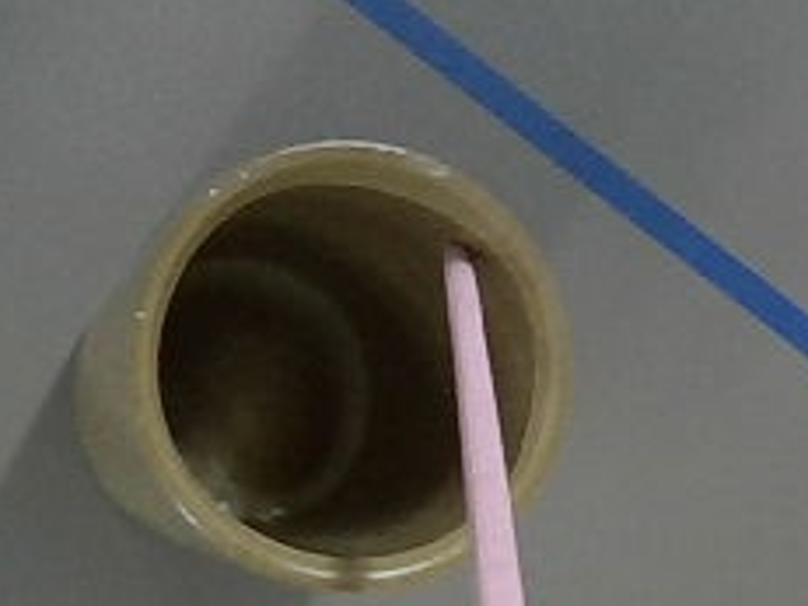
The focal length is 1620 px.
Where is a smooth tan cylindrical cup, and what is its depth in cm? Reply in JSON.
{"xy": [260, 390], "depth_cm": 40.9}
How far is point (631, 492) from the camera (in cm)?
44.2
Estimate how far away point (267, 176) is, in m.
0.29
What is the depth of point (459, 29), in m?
0.43
